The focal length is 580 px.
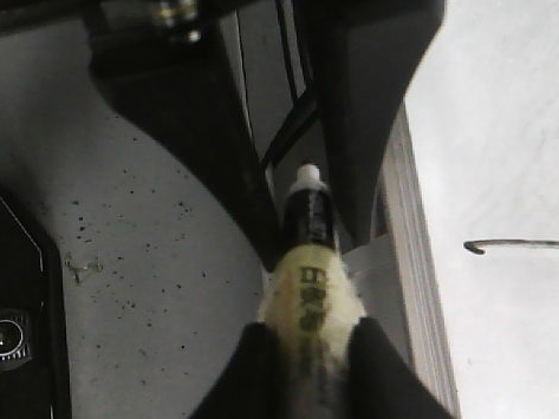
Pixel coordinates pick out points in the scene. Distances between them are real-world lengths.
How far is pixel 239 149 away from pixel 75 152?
1.021 metres

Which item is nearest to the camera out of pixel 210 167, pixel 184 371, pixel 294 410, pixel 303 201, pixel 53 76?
pixel 294 410

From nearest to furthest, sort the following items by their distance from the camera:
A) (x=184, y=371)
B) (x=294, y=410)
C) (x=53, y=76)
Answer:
(x=294, y=410) < (x=184, y=371) < (x=53, y=76)

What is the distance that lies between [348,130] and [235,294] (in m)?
0.978

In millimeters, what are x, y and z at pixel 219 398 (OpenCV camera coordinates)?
(-9, 27, 85)

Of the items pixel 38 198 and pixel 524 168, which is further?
pixel 38 198

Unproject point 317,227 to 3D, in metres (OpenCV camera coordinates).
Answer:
(0.009, 0.004, 0.142)

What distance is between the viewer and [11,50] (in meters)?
1.099

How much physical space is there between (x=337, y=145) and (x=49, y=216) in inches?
38.94

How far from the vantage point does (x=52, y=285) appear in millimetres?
942

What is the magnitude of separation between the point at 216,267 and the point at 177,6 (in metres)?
1.001

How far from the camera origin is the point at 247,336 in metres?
0.106

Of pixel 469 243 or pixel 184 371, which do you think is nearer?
pixel 469 243

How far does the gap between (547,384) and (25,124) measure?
102.0 cm

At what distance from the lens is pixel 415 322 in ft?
0.923

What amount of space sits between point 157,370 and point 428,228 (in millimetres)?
826

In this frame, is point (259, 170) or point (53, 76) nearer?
point (259, 170)

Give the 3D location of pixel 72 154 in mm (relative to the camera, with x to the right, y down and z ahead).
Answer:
(-372, -100, 1068)

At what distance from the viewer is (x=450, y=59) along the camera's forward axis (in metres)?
0.286

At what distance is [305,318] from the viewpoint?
0.111 m

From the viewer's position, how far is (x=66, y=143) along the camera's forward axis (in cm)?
107.1

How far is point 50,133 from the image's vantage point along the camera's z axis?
1.068 meters

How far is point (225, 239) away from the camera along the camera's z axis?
110.0 cm
